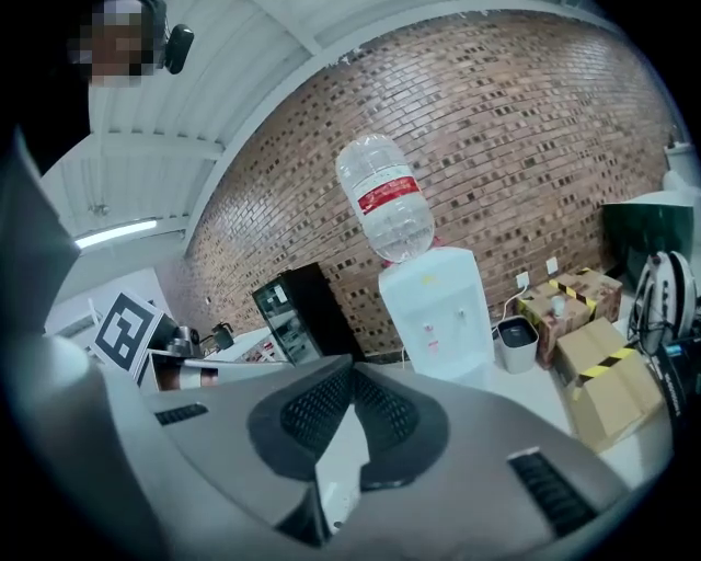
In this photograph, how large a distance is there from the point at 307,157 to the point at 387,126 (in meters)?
0.576

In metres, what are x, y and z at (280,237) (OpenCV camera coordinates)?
(-0.586, -0.339, 1.287)

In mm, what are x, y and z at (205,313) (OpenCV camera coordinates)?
(-2893, 713, 2594)

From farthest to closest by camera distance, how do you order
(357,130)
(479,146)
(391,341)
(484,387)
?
(391,341), (357,130), (479,146), (484,387)

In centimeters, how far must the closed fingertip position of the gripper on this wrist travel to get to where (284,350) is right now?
118.4

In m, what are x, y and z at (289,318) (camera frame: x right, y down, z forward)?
(-0.373, 0.244, 0.945)

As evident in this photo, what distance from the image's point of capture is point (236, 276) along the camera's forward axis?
1.714 m

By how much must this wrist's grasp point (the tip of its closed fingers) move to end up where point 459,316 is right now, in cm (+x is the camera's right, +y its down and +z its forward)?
(33.1, 6.2, 33.0)

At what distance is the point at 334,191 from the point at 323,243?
371 millimetres

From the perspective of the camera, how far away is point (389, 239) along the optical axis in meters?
0.491

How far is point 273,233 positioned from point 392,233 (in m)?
1.172

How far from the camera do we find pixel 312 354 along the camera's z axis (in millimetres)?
974

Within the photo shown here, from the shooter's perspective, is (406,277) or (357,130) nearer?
(406,277)

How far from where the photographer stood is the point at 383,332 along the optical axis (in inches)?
47.47

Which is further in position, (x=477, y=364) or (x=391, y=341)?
(x=391, y=341)

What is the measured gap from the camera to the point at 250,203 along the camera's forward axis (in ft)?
4.285

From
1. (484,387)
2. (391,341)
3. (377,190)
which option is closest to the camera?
(377,190)

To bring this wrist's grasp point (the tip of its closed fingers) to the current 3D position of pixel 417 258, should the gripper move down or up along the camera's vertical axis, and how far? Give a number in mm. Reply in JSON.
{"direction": "up", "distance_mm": 117}

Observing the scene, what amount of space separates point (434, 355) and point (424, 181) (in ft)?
2.887

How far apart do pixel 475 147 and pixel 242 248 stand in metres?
2.068

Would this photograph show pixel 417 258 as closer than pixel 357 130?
Yes

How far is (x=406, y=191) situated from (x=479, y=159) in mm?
713

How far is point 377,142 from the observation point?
0.416 m

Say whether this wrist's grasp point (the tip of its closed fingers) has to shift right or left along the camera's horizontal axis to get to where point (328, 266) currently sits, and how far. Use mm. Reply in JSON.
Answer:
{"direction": "left", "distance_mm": 167}

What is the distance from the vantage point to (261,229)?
52.84 inches

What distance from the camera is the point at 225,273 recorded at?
5.924ft

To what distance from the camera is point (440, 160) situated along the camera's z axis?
0.738 m
